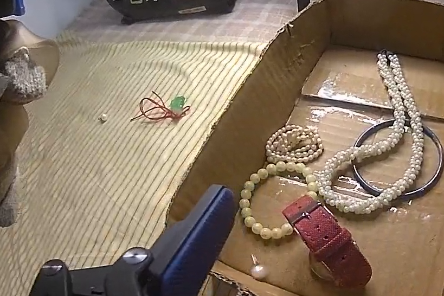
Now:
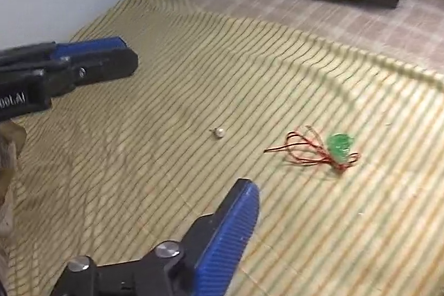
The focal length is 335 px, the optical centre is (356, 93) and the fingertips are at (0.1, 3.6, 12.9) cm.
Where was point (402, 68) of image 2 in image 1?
[223, 45]
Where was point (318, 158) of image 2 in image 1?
[163, 115]
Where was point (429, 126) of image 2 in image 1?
[239, 77]
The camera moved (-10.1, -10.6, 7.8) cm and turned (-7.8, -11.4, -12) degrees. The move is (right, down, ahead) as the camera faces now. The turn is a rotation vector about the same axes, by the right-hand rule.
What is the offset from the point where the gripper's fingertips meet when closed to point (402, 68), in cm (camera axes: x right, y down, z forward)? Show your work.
Same point in image 1: (223, 45)
Lens distortion: too large to triangulate
Depth by eye ≈ 29.6 cm
Right of the camera = (x − centre x) × depth / focal length = (402 − 356) × 29.6 / 335 = 4.1 cm
Down from the camera = (y − centre y) × depth / focal length = (68 − 93) × 29.6 / 335 = -2.2 cm
Offset = (right, down, depth) − fingertips = (4.1, -2.2, 29.6) − (0.1, 3.6, 12.9) = (4.0, -5.8, 16.7) cm
Would closing now pinch that exact spot? no
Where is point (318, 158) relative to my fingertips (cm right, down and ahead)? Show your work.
Same point in image 1: (163, 115)
Lens distortion: significant, but it mostly cancels in the depth
Corrected for the turn = (163, 115) rotated by (7.8, 11.4, 12) degrees = (246, 39)
Disparity in y = 39 − 158 = -119 px
Pixels from centre = 39 − 93 = -54 px
Depth = (focal length × move down − pixels from centre × move ahead) / disparity = (335 × (-10.6) − (-54) × 7.8) / (-119) = (-3551 − (-421.2)) / (-119) = -3129.8 / (-119) = 26.3 cm
Right of the camera = (x − centre x) × depth / focal length = (318 − 356) × 26.3 / 335 = -3.0 cm
Down from the camera = (y − centre y) × depth / focal length = (158 − 93) × 26.3 / 335 = 5.1 cm
Offset = (right, down, depth) − fingertips = (-3.0, 5.1, 26.3) − (0.1, 3.6, 12.9) = (-3.1, 1.5, 13.4) cm
Would closing now pinch that exact spot? no
